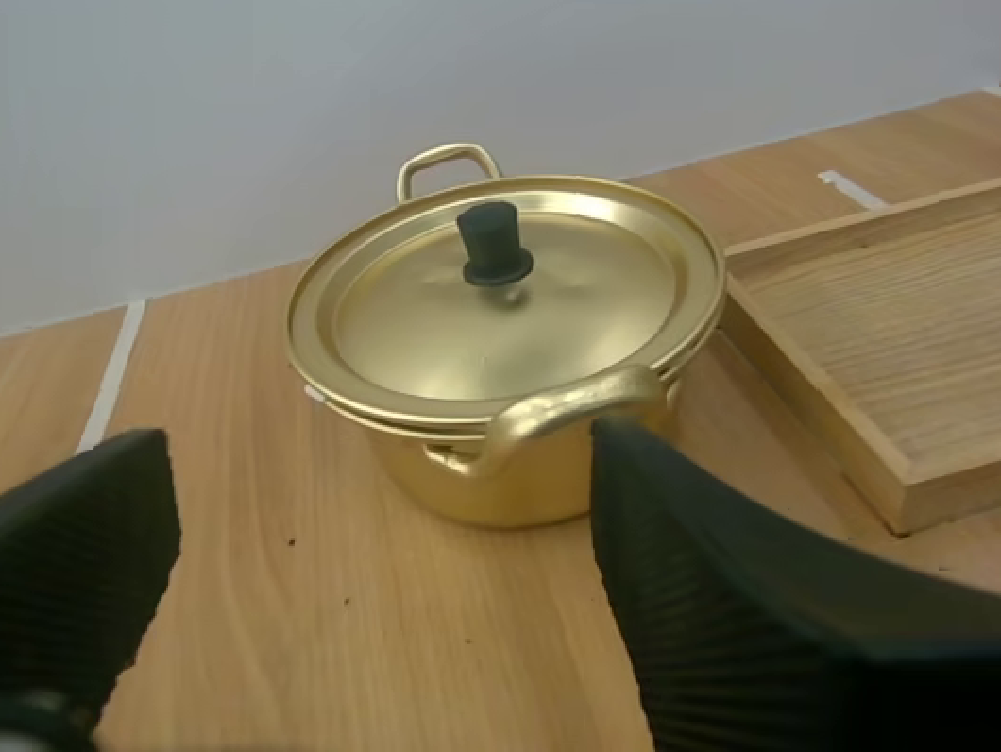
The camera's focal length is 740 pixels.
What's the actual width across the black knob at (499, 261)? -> Close to 2.1 centimetres.
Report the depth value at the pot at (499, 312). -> The camera is 27.0 centimetres from the pot at (499, 312).
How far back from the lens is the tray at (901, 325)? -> About 32.2 centimetres.
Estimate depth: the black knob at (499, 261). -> The black knob at (499, 261) sits about 27.9 centimetres away.
